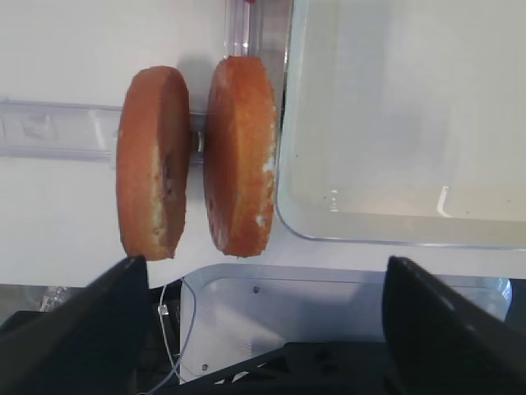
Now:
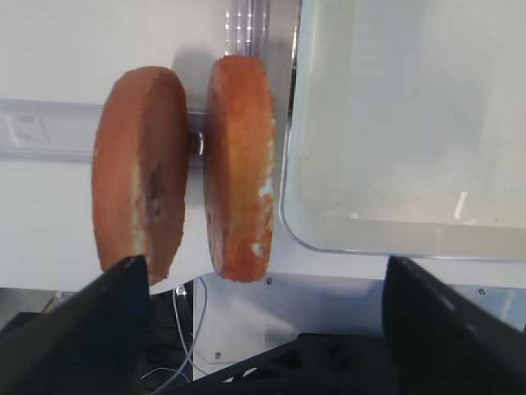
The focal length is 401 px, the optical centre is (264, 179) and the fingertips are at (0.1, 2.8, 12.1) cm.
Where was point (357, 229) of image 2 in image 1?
[344, 221]
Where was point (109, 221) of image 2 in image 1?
[132, 193]
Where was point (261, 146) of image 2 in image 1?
[264, 127]
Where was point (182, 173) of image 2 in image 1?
[185, 166]
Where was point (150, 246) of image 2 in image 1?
[165, 218]
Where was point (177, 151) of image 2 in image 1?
[182, 144]
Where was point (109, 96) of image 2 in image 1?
[130, 87]
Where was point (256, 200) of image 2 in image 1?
[260, 175]
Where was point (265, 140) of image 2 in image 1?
[267, 123]
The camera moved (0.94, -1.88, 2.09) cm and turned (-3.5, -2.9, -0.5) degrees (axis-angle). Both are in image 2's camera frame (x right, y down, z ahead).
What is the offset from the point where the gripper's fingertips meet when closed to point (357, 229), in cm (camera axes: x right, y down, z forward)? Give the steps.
Match in image 1: (344, 221)
Lens distortion: small
With the camera's turn undone = (344, 221) rotated by (3.5, 2.9, 0.5) degrees = (365, 197)
Parallax in y = 197 - 229 = -32 px
Pixels from centre = 197 - 179 = 18 px
Depth = (focal length · move down - pixels from centre · move ahead) / parallax = (401 · (-1.88) - 18 · 2.09) / (-32) = (-753.88 - 37.62) / (-32) = -791.5 / (-32) = 24.7 cm
Right of the camera = (x - centre x) · depth / focal length = (357 - 264) · 24.7 / 401 = 5.7 cm
Down from the camera = (y - centre y) · depth / focal length = (229 - 179) · 24.7 / 401 = 3.1 cm
From the fingertips = (right, down, depth) - fingertips = (5.7, 3.1, 24.7) - (0.1, 2.8, 12.1) = (5.6, 0.3, 12.6) cm
Would closing now pinch that exact spot? no
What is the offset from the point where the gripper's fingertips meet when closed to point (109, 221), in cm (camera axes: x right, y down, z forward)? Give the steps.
Match in image 1: (132, 193)
Lens distortion: small
With the camera's turn undone = (132, 193) rotated by (3.5, 2.9, 0.5) degrees = (154, 167)
Parallax in y = 167 - 221 = -54 px
Pixels from centre = 167 - 179 = -12 px
Depth = (focal length · move down - pixels from centre · move ahead) / parallax = (401 · (-1.88) - (-12) · 2.09) / (-54) = (-753.88 - (-25.08)) / (-54) = -728.8 / (-54) = 13.5 cm
Right of the camera = (x - centre x) · depth / focal length = (109 - 264) · 13.5 / 401 = -5.2 cm
Down from the camera = (y - centre y) · depth / focal length = (221 - 179) · 13.5 / 401 = 1.4 cm
From the fingertips = (right, down, depth) - fingertips = (-5.2, 1.4, 13.5) - (0.1, 2.8, 12.1) = (-5.3, -1.4, 1.4) cm
Would closing now pinch that exact spot? no
